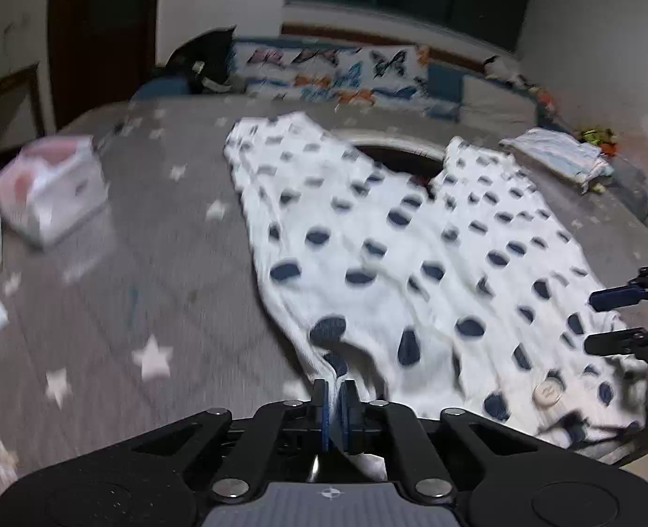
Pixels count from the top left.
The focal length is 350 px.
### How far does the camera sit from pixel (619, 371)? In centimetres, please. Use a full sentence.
The range from the camera to pixel (619, 371) is 18.8 cm.

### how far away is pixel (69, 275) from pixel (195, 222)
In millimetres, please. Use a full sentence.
From pixel (195, 222) to pixel (69, 275) it is 105 mm.

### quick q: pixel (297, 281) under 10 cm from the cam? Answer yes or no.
no

